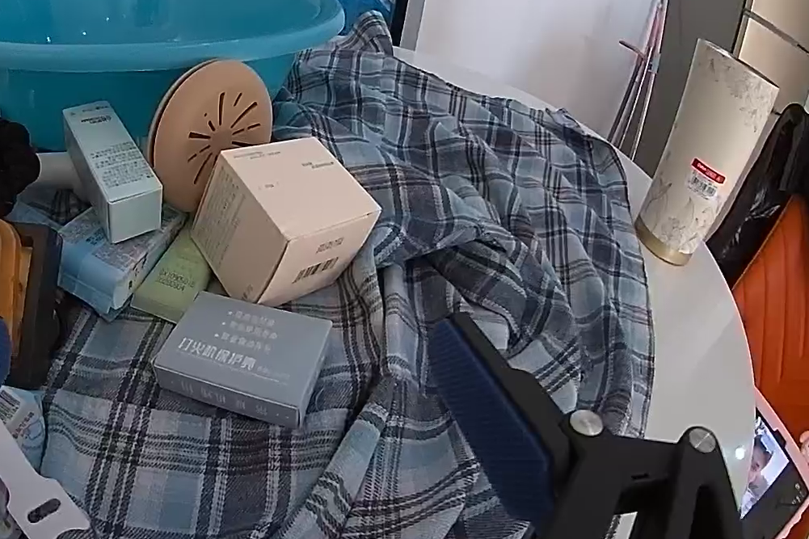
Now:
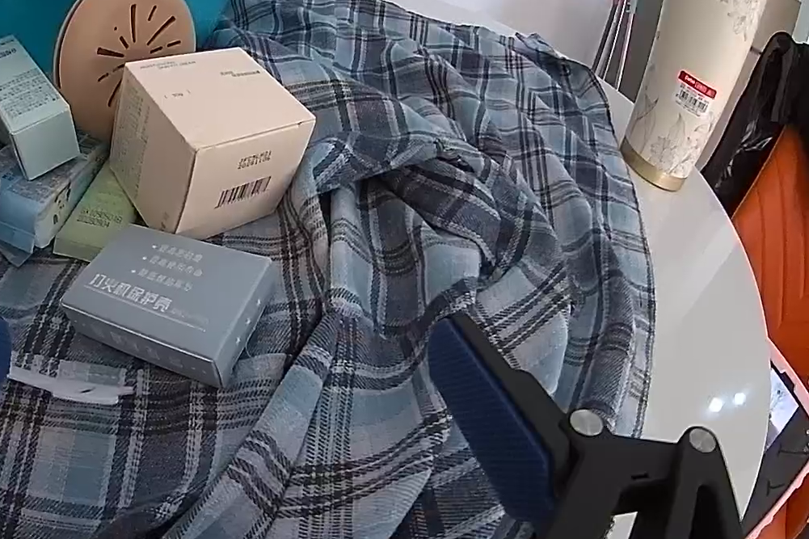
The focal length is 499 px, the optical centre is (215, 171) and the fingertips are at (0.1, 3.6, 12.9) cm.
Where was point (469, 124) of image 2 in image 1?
[503, 205]
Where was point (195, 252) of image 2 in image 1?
[268, 318]
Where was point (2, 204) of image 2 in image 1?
[92, 266]
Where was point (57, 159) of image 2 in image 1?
[144, 228]
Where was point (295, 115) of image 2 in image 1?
[364, 206]
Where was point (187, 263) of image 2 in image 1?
[263, 328]
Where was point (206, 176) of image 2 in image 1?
[292, 259]
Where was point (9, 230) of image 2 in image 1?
[88, 291]
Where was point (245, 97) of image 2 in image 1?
[323, 187]
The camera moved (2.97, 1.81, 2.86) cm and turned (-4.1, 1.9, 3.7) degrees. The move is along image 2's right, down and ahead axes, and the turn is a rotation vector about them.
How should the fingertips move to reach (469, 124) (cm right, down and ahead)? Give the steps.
In image 1: (503, 205)
Lens distortion: too large to triangulate
Depth ≈ 27.2 cm
Right of the camera ≈ 15.4 cm
Down from the camera ≈ -2.8 cm
Offset = (right, down, depth) - fingertips = (15.4, -2.8, 27.2) - (0.1, 3.6, 12.9) = (15.3, -6.4, 14.3) cm
Between the fingers? no
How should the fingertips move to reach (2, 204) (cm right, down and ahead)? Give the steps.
In image 1: (92, 266)
Lens distortion: too large to triangulate
Depth ≈ 19.4 cm
Right of the camera ≈ -8.9 cm
Down from the camera ≈ 1.4 cm
Offset = (right, down, depth) - fingertips = (-8.9, 1.4, 19.4) - (0.1, 3.6, 12.9) = (-9.0, -2.2, 6.5) cm
Between the fingers? no
